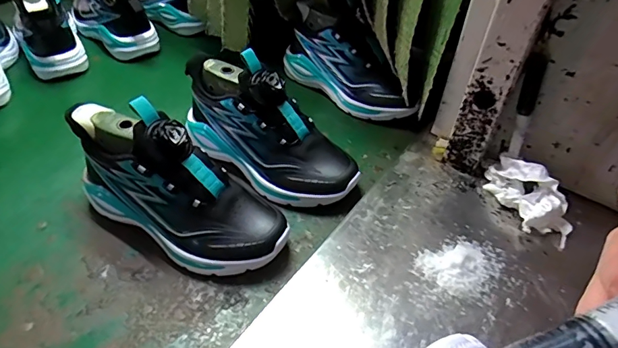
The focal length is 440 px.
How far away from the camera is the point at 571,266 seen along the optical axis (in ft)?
1.359

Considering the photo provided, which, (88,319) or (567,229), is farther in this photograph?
(567,229)

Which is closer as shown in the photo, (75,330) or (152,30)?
(75,330)

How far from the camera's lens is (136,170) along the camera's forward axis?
1.304 feet

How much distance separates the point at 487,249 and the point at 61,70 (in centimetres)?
63.2

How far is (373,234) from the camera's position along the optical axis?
0.431 m

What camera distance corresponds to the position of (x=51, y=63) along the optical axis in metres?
0.642

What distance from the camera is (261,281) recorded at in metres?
0.421

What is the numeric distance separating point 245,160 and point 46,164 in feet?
0.781

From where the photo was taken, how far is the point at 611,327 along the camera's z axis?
0.357 feet

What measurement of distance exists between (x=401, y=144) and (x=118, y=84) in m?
0.441

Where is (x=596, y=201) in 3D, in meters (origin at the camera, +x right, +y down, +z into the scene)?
(0.316, 0.030, 0.478)

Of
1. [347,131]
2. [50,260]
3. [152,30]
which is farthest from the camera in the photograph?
[152,30]

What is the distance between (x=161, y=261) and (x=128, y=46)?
409 mm

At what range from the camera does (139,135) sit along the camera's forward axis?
393 mm

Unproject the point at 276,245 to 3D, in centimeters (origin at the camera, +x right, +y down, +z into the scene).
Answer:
(-3.1, 6.8, 41.4)

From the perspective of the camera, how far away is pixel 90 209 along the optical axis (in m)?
0.475

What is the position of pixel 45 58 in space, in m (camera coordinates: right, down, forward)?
(-0.386, -0.170, 0.638)

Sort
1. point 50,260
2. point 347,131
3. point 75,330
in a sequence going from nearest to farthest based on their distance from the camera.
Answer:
point 75,330
point 50,260
point 347,131

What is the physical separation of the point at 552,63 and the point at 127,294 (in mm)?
463

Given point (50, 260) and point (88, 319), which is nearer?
point (88, 319)

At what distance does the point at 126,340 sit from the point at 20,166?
0.908 ft

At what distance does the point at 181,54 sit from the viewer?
0.732 meters
